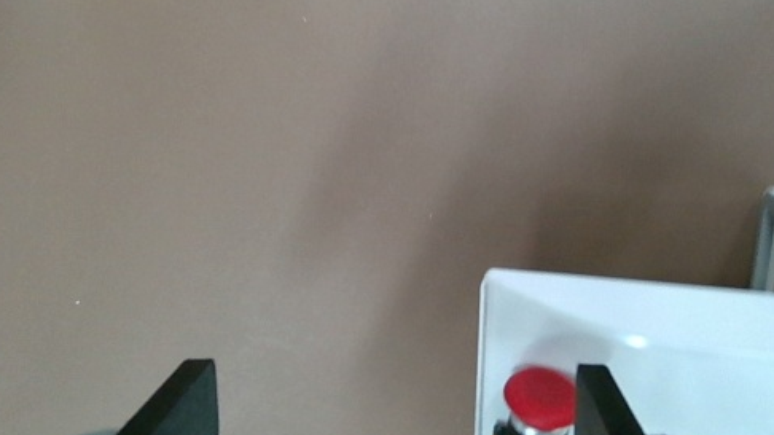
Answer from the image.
(1) How far to the left or right of where the gripper is pointing is the button at <535, 434>?
Solution: Right by 5.7 centimeters.
(2) Measured only along the gripper's pointing direction, how far away from the fingertips is the button at <535, 434>?
Solution: About 11.8 centimeters.
(3) Looking through the gripper camera, what's the vertical distance between the gripper's aim line and the button at <535, 434>?
Solution: Down by 8.7 centimeters.
